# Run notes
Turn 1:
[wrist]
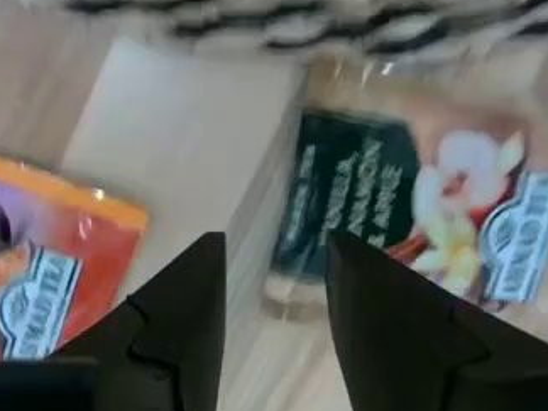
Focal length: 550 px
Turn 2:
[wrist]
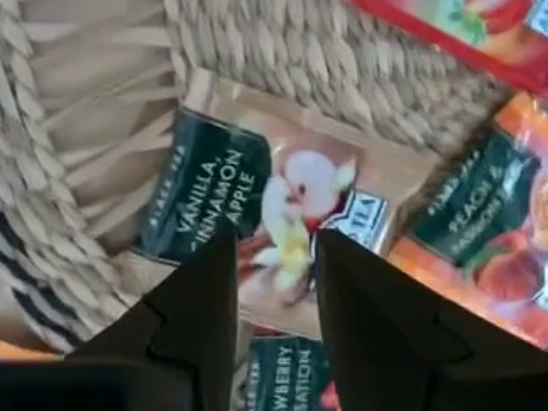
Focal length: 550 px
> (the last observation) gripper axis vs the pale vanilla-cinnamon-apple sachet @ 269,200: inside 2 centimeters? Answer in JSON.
{"value": true}
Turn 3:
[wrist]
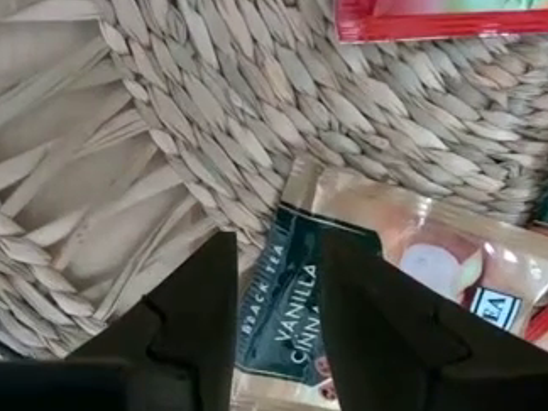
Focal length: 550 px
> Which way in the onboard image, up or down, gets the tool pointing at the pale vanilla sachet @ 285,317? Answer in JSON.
{"value": "down"}
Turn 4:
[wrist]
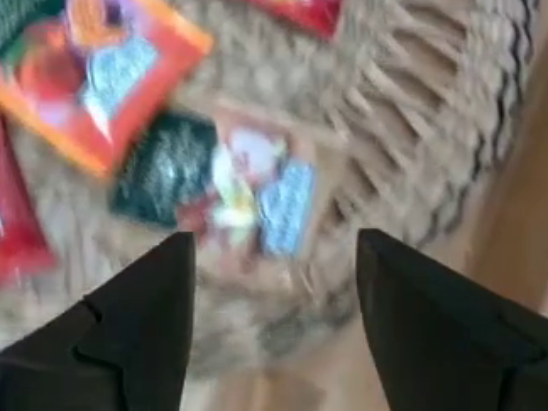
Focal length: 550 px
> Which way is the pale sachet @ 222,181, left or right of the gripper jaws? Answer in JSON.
{"value": "left"}
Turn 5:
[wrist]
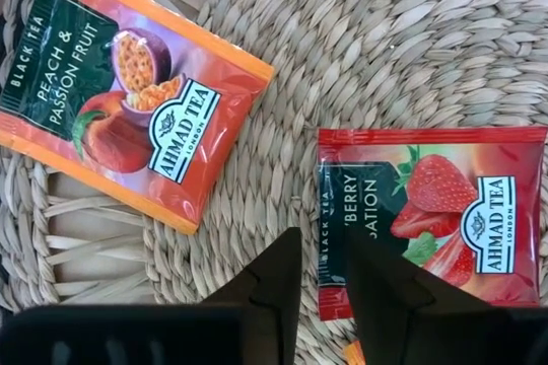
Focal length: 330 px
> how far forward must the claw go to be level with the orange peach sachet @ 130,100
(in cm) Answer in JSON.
{"value_cm": 1.6}
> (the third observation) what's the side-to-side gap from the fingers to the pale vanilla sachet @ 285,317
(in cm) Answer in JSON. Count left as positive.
{"left_cm": -0.3}
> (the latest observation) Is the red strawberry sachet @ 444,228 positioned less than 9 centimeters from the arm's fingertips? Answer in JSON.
{"value": true}
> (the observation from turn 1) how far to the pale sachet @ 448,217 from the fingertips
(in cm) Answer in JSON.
{"value_cm": 5.1}
